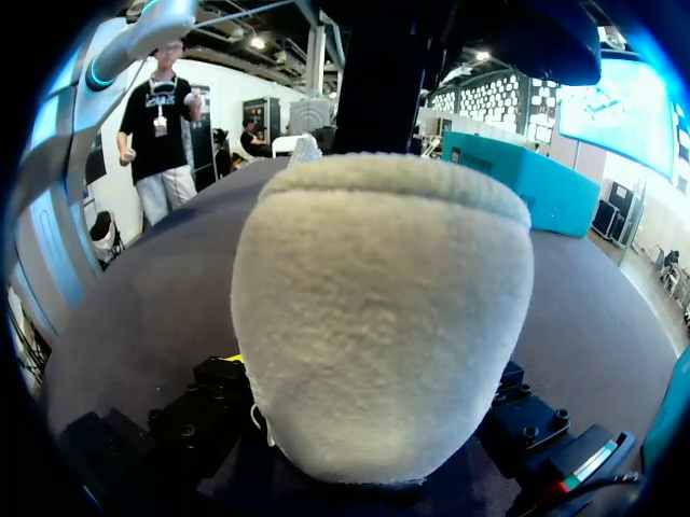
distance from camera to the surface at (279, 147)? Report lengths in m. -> The surface at (279, 147) sits about 1.871 meters away.
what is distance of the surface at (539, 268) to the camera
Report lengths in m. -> Depth: 0.228 meters.
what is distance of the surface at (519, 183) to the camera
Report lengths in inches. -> That's 11.3 inches.
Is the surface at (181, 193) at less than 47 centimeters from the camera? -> No
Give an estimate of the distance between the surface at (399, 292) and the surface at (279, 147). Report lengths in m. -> Roughly 2.291 meters.
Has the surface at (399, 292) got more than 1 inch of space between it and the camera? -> Yes
